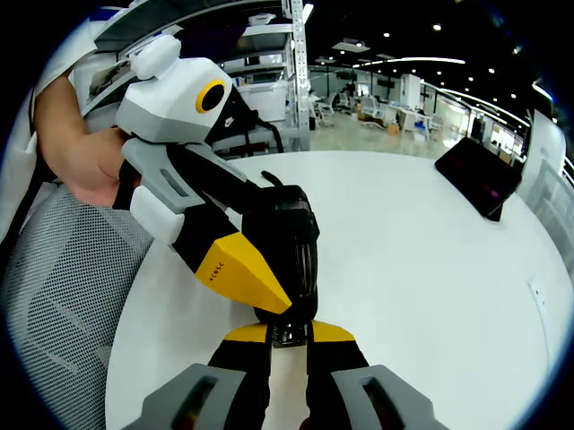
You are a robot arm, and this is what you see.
Could you figure out which of point [333, 118] and point [415, 145] is farther away?
point [333, 118]

Point [295, 369] to point [345, 114], how far?
approx. 510.7cm

Depth order question: does point [288, 133] come after point [295, 85] going away from the camera?
yes

